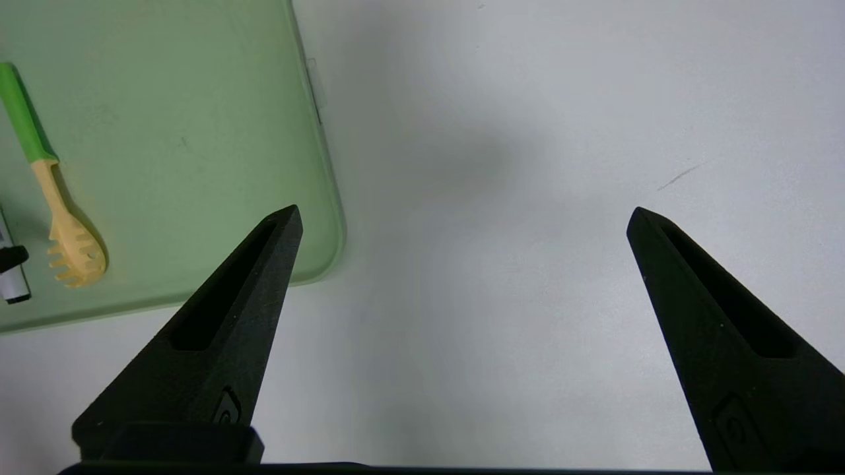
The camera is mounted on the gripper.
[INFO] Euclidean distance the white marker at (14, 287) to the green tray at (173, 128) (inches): 8.1
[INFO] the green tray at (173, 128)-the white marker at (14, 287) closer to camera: green tray
